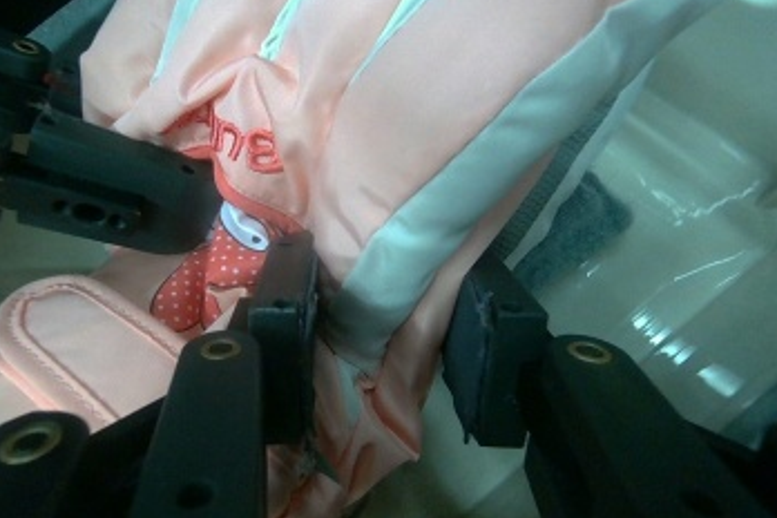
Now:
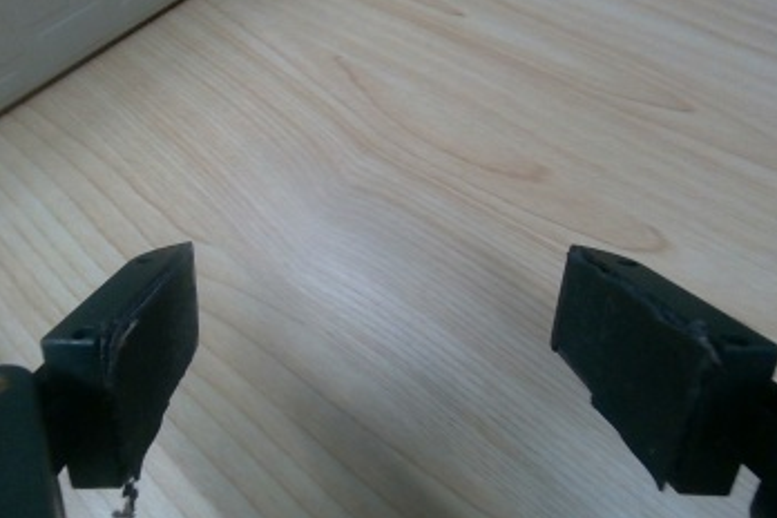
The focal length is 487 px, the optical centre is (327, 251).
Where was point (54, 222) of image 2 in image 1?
out of view
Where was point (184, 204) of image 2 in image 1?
out of view
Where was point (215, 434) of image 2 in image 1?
out of view
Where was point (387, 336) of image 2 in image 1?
out of view
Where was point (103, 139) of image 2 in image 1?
out of view
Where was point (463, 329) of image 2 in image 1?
out of view
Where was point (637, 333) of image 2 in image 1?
on the gripper
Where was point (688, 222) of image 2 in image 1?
out of view
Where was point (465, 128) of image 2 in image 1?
out of view
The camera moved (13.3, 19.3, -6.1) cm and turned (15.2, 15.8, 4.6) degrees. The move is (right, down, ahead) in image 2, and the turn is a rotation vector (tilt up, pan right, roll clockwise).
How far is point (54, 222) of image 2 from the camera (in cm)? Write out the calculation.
Match in image 1: out of view, so can't triangulate
Depth ~ 16.6 cm
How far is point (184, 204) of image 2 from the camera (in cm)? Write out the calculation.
Match in image 1: out of view, so can't triangulate
Depth ~ 16.7 cm
